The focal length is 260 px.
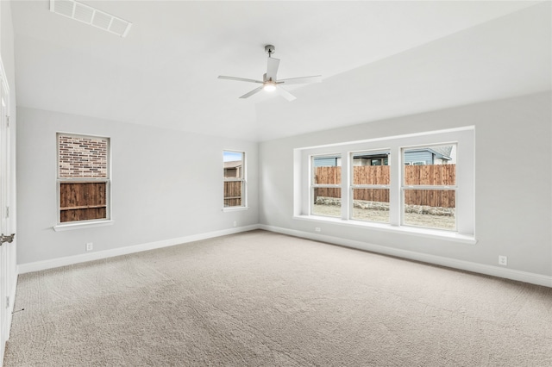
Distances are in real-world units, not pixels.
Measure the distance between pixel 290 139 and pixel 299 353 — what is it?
4.91m

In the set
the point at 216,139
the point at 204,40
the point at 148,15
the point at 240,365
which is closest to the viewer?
the point at 240,365

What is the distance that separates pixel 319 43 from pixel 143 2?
1847 mm

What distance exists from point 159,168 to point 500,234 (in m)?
5.71

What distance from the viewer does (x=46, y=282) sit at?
340cm

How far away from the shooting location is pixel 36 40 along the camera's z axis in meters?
2.91

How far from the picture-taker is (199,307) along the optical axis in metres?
2.77

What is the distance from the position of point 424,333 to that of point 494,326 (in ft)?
2.34

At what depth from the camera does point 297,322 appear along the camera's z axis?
2.46 meters

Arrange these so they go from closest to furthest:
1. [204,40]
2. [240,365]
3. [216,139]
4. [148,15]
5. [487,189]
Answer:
[240,365] < [148,15] < [204,40] < [487,189] < [216,139]

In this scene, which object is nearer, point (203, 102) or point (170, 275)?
point (170, 275)

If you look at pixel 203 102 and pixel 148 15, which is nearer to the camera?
pixel 148 15

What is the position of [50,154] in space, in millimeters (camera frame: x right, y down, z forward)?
(-3423, -438, 3916)

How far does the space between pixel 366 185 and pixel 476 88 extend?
2.42m

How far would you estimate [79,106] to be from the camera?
405cm

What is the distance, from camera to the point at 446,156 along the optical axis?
173 inches

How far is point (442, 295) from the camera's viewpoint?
304 cm

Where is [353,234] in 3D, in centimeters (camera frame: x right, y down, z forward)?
(155, 103, 518)

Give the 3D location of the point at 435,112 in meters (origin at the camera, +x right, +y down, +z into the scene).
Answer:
(2.53, -1.13, 4.11)

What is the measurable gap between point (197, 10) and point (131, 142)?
10.2 ft

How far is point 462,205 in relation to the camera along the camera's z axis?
13.6 ft

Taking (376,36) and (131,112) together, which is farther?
(131,112)

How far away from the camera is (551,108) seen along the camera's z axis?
317 cm
